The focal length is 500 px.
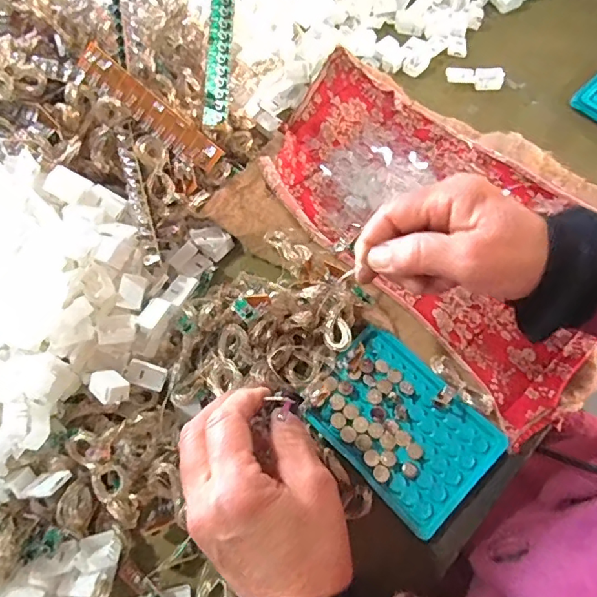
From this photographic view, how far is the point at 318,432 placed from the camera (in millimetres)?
364

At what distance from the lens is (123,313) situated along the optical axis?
356 mm

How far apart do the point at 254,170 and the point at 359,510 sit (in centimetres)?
28.1

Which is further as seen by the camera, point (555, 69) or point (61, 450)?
point (555, 69)

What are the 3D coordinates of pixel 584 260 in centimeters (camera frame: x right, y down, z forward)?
(15.4, -2.1, 26.9)

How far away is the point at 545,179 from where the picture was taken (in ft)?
1.423

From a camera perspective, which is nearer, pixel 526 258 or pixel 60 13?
pixel 526 258

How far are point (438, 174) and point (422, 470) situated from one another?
10.13 inches

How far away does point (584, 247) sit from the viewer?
27.2cm

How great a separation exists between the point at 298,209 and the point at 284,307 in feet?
0.332

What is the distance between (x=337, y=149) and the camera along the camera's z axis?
1.527 ft

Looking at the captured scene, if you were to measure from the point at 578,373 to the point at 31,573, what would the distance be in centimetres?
40.3

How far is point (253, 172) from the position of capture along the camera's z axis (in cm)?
42.6

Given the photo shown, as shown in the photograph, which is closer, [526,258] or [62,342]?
[526,258]

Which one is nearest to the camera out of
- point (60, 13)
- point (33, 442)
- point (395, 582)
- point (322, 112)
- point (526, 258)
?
point (526, 258)

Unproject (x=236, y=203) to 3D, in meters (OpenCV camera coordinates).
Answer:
(-0.053, -0.081, 0.419)

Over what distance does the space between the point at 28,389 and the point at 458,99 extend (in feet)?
1.502

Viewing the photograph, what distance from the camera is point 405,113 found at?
0.476 metres

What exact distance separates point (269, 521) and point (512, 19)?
1.837ft

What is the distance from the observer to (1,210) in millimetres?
362

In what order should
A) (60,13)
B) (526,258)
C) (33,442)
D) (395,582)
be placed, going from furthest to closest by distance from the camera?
1. (60,13)
2. (395,582)
3. (33,442)
4. (526,258)

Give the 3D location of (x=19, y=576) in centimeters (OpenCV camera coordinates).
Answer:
(-18.0, 17.9, 32.0)

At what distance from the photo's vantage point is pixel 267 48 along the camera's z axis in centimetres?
49.6
